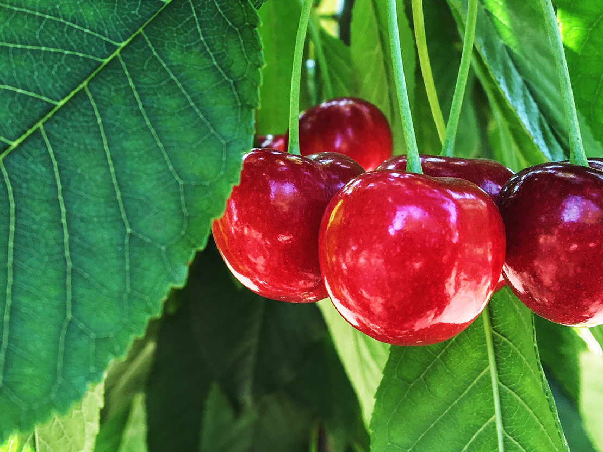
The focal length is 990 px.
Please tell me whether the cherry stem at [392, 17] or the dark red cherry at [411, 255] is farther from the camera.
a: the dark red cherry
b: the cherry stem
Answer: b
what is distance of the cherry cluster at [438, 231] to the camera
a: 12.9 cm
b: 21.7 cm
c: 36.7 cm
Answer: a
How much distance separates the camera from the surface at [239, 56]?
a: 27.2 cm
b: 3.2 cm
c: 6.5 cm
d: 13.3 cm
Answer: d
